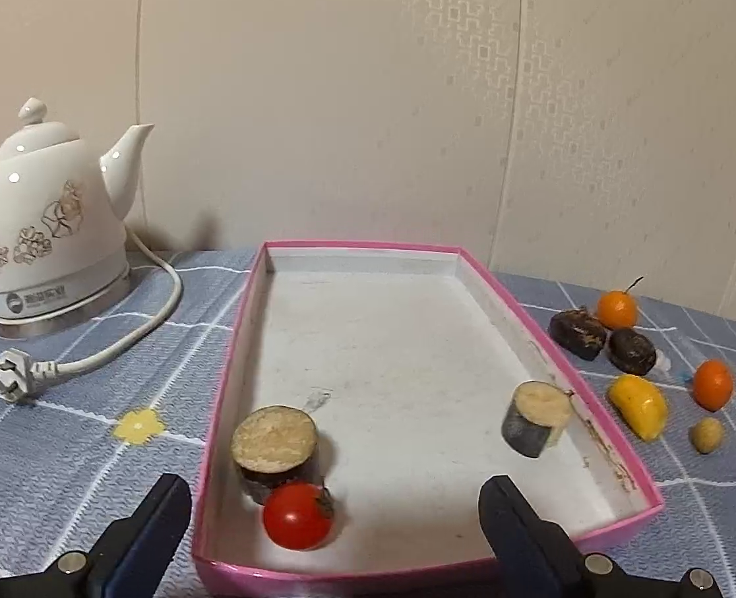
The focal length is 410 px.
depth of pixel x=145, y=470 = 6 inches.
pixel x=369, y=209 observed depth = 16 inches.
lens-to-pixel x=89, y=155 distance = 10 inches.
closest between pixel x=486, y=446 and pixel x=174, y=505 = Pixel x=174, y=505.
